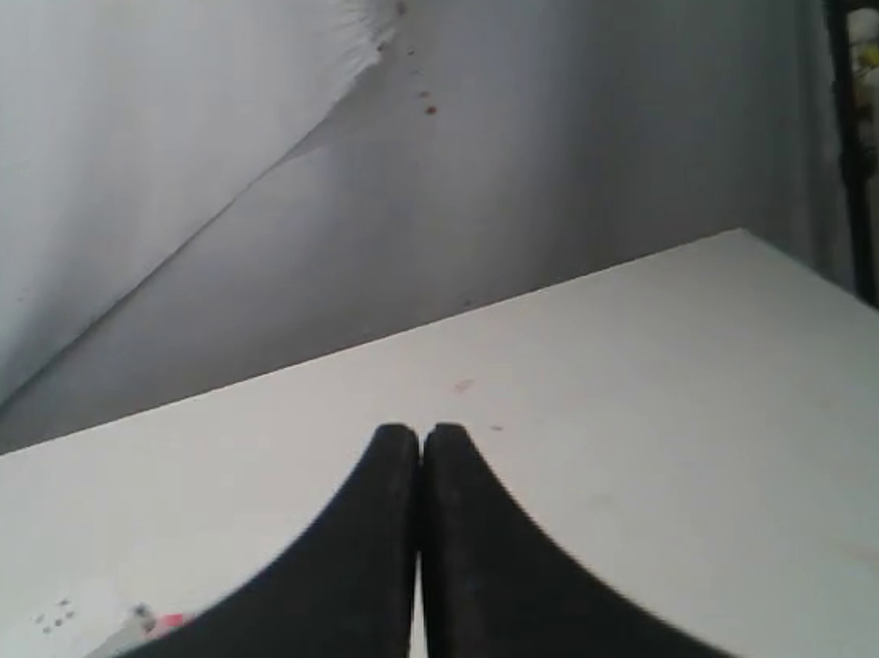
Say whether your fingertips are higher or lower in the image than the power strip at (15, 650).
Higher.
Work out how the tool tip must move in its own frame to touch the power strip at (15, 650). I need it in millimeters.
209 mm left; 248 mm down; 232 mm forward.
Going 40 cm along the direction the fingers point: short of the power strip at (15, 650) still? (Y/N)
N.
